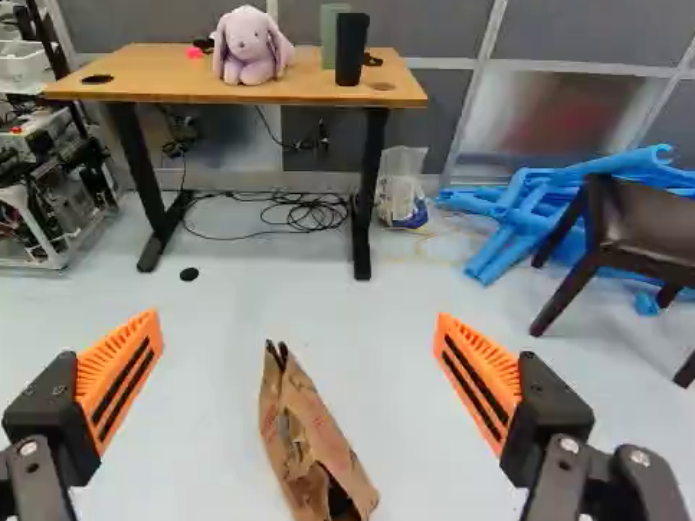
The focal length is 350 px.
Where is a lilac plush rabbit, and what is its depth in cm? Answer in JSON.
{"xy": [249, 48], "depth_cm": 89.5}
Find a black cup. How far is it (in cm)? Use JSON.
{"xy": [351, 51], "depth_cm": 94.2}
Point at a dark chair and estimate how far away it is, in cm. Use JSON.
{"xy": [655, 233], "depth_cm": 90.3}
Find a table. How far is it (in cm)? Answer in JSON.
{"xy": [154, 65], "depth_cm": 110.9}
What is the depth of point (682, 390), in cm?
102.1
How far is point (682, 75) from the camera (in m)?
1.373
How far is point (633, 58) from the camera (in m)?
1.344
